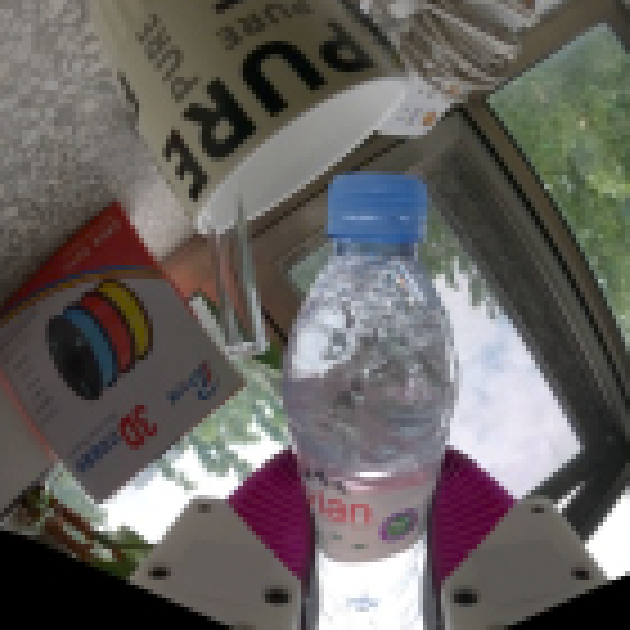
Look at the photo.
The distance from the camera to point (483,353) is 0.732 m.
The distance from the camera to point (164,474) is 0.666 m.
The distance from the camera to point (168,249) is 0.598 m.
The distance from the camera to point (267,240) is 0.597 m.
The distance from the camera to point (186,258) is 0.640 m.
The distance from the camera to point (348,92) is 0.088 m.
